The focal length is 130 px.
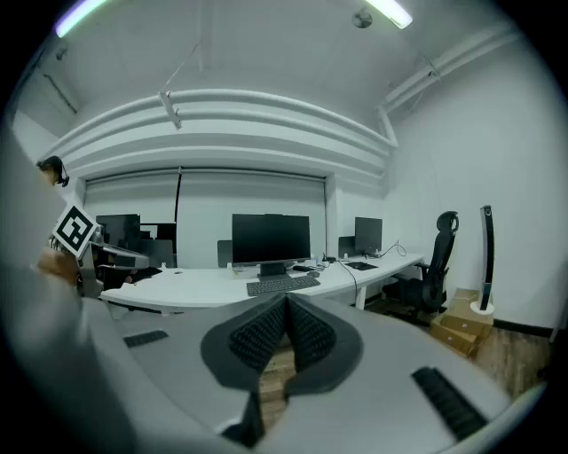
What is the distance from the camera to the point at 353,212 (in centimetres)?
165.4

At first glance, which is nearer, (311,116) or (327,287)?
(327,287)

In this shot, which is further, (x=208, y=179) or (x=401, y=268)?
(x=208, y=179)

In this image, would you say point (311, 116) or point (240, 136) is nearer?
point (240, 136)

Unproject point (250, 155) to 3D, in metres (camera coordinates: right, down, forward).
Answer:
(-0.372, -0.727, 1.279)

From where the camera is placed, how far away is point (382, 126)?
5.276ft

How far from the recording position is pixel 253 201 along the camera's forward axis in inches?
58.43

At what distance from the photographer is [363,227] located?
4.593 feet

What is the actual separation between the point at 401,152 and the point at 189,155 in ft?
9.18

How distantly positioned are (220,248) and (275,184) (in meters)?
0.95

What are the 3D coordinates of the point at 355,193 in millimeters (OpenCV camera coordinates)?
(937, -434, 1689)

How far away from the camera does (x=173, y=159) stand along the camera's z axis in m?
1.05

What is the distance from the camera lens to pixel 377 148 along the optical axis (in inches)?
53.28

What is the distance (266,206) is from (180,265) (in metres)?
1.18

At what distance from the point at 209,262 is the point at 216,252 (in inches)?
5.32

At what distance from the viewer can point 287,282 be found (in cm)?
76.7

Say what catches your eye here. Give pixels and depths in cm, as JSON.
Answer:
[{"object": "keyboard", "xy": [283, 285], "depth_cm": 72.4}]

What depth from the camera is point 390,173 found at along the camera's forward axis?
176.3cm
